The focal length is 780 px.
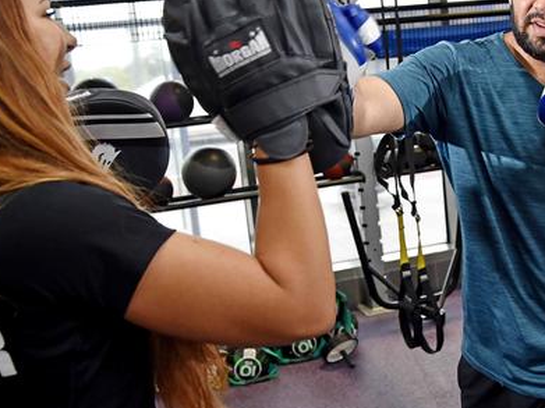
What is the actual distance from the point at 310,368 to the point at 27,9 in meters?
3.22

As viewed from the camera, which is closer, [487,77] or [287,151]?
[287,151]

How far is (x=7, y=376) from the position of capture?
2.84 feet

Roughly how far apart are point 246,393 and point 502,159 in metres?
2.31

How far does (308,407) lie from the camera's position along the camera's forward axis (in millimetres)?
3419

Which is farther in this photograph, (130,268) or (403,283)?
(403,283)

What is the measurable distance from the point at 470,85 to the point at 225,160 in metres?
2.18

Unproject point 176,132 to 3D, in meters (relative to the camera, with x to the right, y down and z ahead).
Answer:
(-0.62, -0.46, 5.08)

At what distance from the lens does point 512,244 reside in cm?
169

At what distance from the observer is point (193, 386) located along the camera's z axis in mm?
1057

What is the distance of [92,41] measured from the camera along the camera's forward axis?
152 inches

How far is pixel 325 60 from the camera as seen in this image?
967mm

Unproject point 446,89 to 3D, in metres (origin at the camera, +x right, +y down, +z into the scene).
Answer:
(0.38, -0.25, 1.72)

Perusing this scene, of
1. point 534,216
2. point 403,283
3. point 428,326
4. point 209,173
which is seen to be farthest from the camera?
point 428,326

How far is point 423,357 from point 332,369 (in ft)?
1.50

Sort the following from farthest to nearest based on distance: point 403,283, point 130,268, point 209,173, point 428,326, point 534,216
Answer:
point 428,326
point 209,173
point 403,283
point 534,216
point 130,268

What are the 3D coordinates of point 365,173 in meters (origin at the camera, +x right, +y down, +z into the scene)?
(0.51, -0.17, 4.23)

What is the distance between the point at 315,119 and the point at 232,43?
0.14m

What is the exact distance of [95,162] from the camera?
35.6 inches

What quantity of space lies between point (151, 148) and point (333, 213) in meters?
5.21

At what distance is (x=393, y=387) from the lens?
354 cm

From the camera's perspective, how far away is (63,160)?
0.85 m

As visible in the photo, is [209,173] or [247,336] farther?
[209,173]
